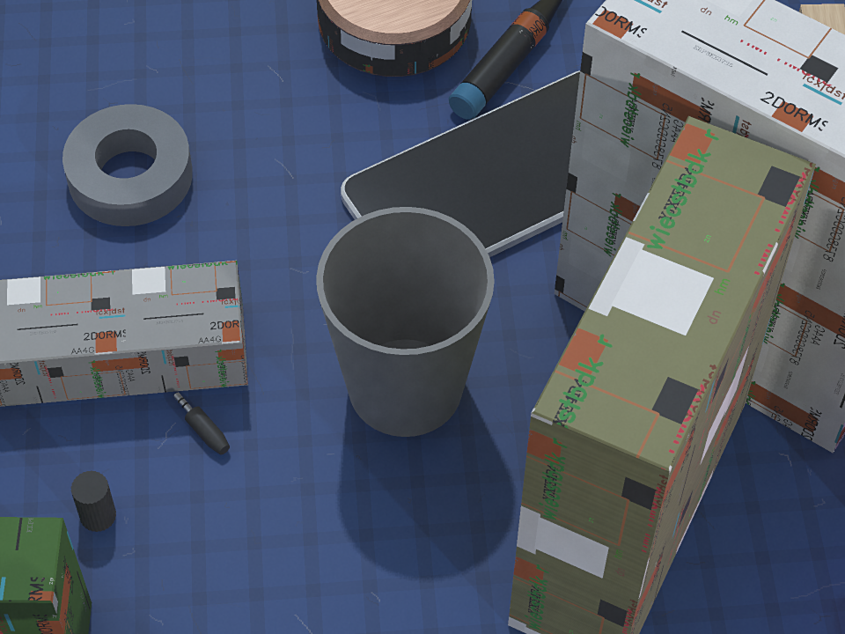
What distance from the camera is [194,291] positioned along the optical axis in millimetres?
919

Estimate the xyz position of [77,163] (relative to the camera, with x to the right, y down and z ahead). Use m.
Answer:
(-0.178, -0.079, 0.987)

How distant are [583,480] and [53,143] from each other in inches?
16.42

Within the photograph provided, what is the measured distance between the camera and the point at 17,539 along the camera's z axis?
79.6 centimetres

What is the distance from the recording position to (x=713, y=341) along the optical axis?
723 mm

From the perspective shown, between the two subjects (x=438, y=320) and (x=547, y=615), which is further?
(x=438, y=320)

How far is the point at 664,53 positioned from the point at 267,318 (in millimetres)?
271

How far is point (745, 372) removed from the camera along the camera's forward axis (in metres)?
0.857

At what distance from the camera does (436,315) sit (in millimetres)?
928

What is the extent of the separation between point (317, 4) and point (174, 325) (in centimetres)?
22.8

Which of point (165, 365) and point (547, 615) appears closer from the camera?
point (547, 615)

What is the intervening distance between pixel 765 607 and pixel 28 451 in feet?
1.165

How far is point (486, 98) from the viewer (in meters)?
1.022

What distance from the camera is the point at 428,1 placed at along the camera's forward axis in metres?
1.027

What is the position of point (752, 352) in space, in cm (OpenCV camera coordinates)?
(14.5, 1.6, 84.4)

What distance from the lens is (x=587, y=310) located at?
730mm

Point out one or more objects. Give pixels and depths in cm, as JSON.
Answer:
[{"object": "cap", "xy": [93, 501], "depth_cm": 87.2}, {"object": "plug", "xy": [203, 426], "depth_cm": 91.5}]

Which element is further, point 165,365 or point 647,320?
point 165,365
